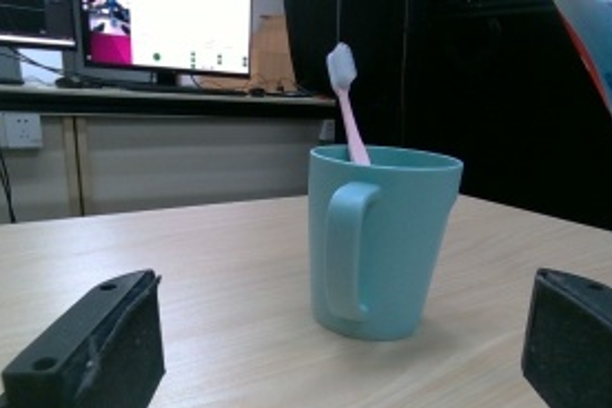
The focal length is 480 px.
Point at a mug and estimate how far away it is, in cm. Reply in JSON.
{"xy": [382, 205], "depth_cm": 23.9}
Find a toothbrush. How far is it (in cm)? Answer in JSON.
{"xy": [342, 69], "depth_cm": 31.0}
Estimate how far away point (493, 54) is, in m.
1.11
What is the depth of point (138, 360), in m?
0.09
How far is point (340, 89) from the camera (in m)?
0.31
